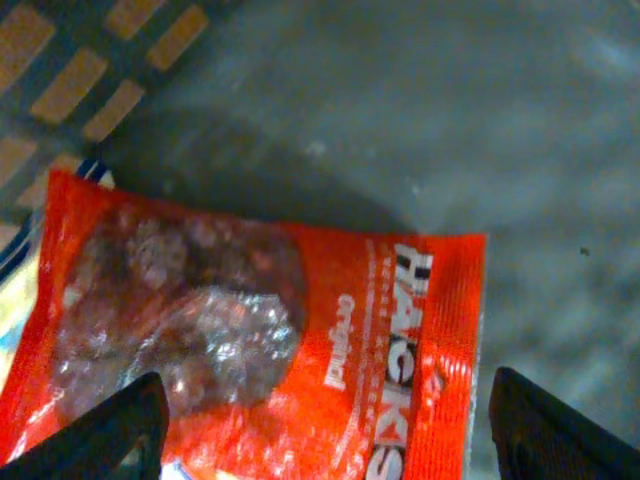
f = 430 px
Q1. Who is nearer to the camera, the spot at 327,287 or the spot at 403,50?
A1. That's the spot at 327,287.

Q2. Find the distance between the spot at 227,452 and the spot at 168,392.
A2. It comes to 2.5 cm.

Q3. Is the distance from the camera to the spot at 326,336 smaller than the distance from the camera to the spot at 480,87? Write 1 for yes and 0 for no.
A3. 1

Q4. How far away does the spot at 31,154 sit from the point where this was shot?
A4. About 14.6 cm.

Q5. Please give distance of the spot at 326,336 from the spot at 31,154.
A5. Best guess: 11.5 cm.

Q6. Camera-to-spot at 168,392 range?
A6. 12.9 cm or so.

Q7. From this vantage point, how far off is the spot at 227,452?
A7. It's 12.8 cm away.

